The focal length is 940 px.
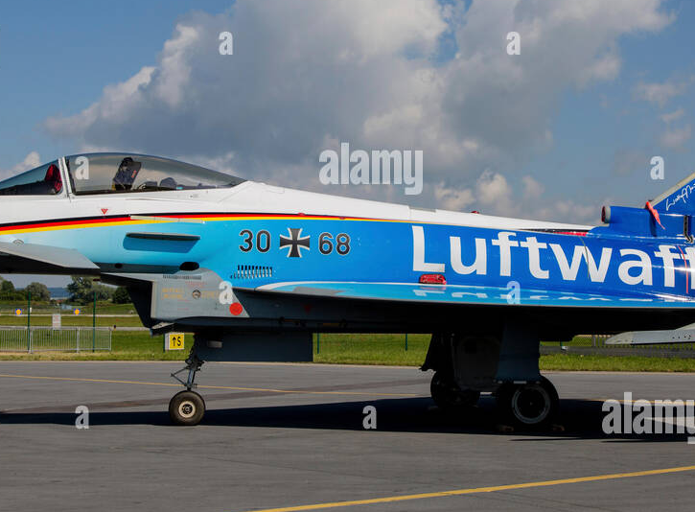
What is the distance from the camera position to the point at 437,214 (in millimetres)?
15280

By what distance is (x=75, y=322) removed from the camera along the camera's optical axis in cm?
7153

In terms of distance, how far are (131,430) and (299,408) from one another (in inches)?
160

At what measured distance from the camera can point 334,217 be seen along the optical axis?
580 inches

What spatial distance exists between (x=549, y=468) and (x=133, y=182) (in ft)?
24.6

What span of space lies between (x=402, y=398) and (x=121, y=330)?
152 feet

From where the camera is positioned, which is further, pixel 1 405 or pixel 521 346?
pixel 1 405

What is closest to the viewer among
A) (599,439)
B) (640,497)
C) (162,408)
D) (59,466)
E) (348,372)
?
(640,497)

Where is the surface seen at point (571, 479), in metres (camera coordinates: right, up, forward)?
(2.43, -2.42, 10.22)

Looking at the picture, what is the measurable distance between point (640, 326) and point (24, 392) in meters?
13.2

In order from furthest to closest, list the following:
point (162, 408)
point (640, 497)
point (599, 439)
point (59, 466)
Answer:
1. point (162, 408)
2. point (599, 439)
3. point (59, 466)
4. point (640, 497)

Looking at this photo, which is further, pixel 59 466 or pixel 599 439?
pixel 599 439

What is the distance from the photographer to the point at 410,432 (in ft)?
47.0

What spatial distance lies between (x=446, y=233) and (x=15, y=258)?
21.2 ft

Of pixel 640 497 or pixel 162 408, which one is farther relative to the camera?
pixel 162 408

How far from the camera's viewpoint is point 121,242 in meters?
14.1

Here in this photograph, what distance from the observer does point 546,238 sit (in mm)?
14926

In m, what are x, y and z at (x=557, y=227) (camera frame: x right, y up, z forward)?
(3.46, 0.47, 15.35)

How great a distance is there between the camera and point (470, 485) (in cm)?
982

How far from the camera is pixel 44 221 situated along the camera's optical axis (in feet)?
45.9

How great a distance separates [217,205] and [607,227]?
20.8ft

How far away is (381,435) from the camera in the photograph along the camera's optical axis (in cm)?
1387

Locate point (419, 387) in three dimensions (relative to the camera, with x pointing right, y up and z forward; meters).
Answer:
(1.70, -3.09, 22.20)
